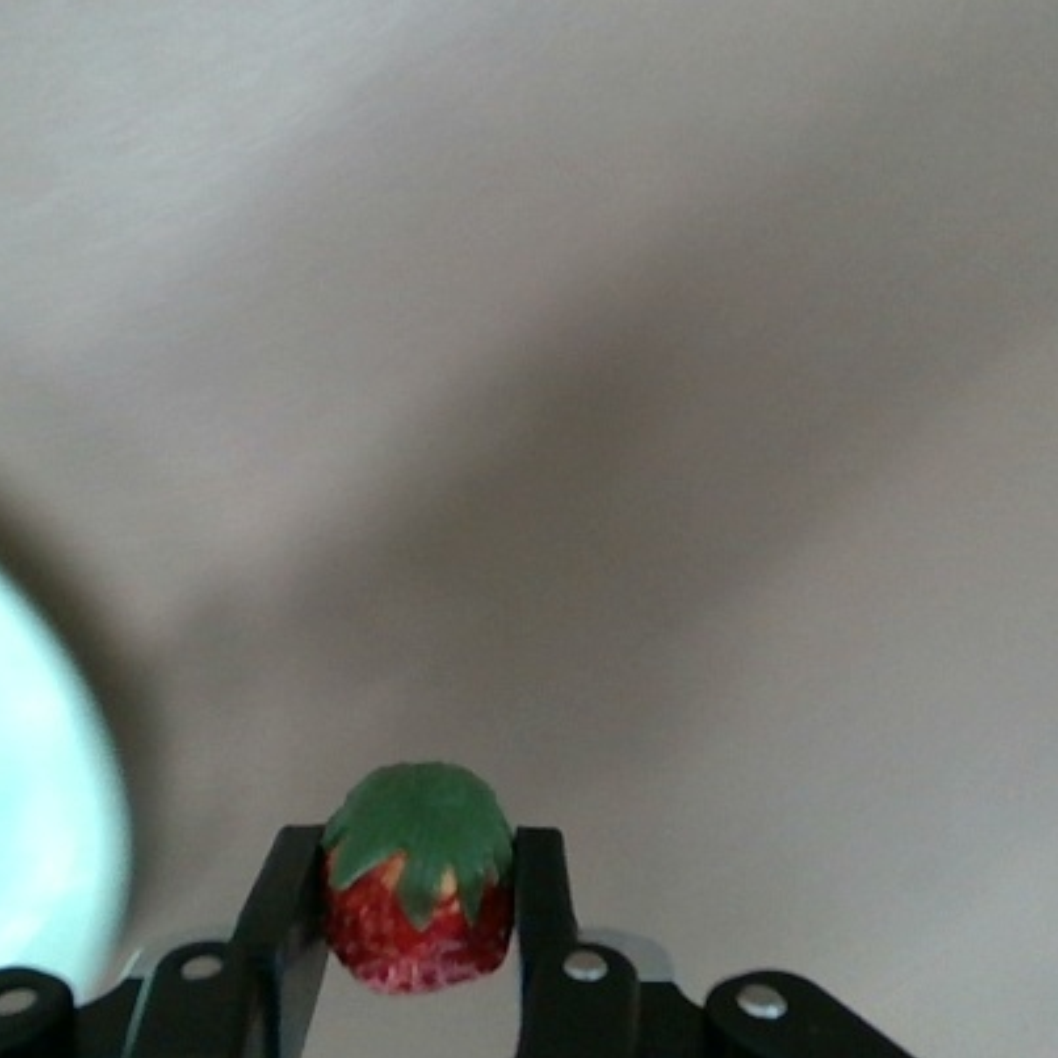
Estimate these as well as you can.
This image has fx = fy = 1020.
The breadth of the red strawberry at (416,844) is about 1.0 inches.
